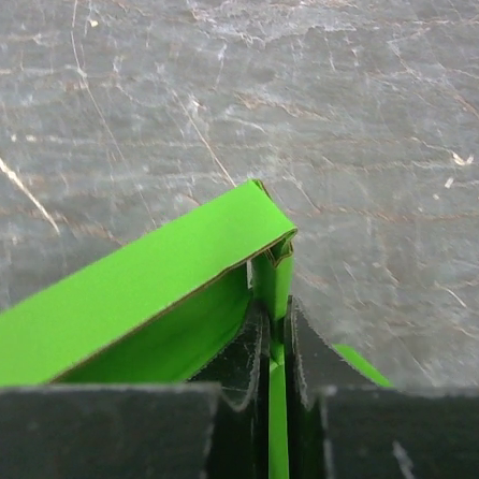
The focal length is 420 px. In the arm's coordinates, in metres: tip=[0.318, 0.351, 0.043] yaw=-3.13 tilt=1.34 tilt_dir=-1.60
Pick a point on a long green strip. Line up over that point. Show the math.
Long green strip: at (26, 346)
Going straight down, the gripper lands at: (277, 309)
Offset right in the image ≈ -0.056 m
Offset up in the image ≈ -0.028 m
Image right, in the arm's axes = (cos(yaw), sin(yaw)) = (cos(-3.13), sin(-3.13)) = (-1.000, -0.012)
Image up, in the arm's axes = (-sin(yaw), cos(yaw)) = (0.012, -1.000)
Move = offset right × image right + offset up × image up = -0.056 × (-1.000, -0.012) + (-0.028) × (0.012, -1.000) = (0.056, 0.029) m
Goal = tip + move = (0.318, 0.351) + (0.056, 0.029) = (0.374, 0.380) m
Length of the move = √(0.056² + 0.029²) = 0.063 m
Lined up to begin with (within 0.02 m)? 0.063 ≥ 0.02, so no
